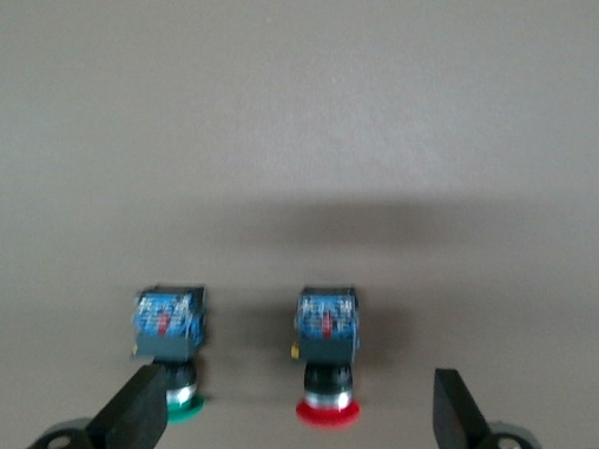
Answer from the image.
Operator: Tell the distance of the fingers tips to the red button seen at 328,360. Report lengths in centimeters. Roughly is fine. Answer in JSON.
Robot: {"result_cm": 10}
